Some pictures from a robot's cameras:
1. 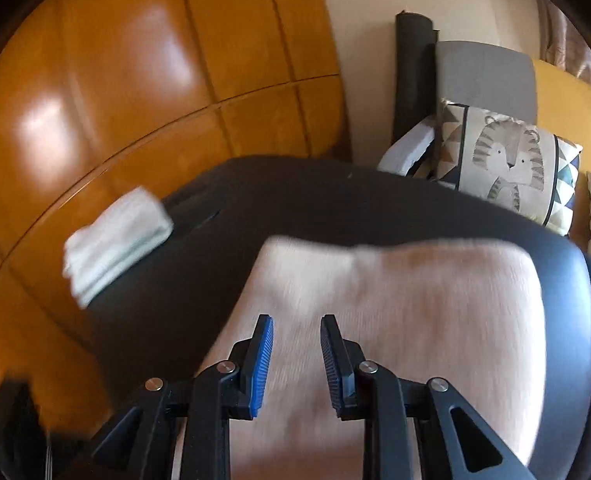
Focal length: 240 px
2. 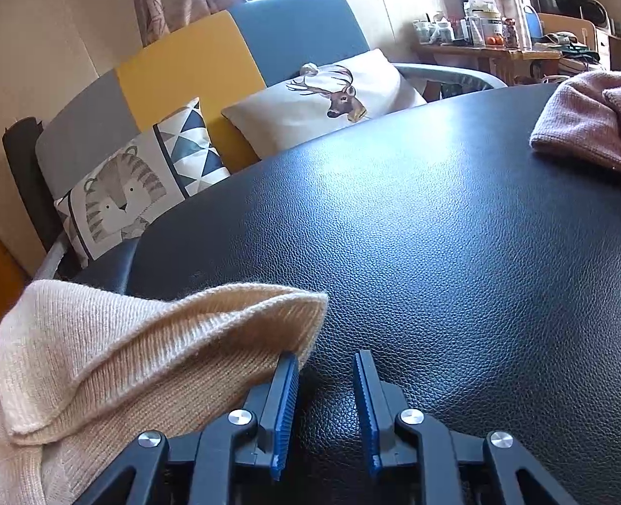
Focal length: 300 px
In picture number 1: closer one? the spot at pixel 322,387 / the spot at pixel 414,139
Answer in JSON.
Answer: {"result": "spot at pixel 322,387"}
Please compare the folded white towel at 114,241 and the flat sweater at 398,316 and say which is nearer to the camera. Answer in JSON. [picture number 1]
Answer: {"result": "flat sweater"}
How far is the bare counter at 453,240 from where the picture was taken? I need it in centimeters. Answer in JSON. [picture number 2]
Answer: {"result_cm": 16.8}
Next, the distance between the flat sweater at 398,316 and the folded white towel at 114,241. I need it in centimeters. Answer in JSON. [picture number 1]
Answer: {"result_cm": 42.0}
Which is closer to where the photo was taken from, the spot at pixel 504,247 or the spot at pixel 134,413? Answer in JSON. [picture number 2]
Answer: {"result": "spot at pixel 134,413"}
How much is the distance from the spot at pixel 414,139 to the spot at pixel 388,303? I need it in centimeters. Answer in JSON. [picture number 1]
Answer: {"result_cm": 54.8}
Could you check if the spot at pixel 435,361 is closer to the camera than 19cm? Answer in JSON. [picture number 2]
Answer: {"result": true}
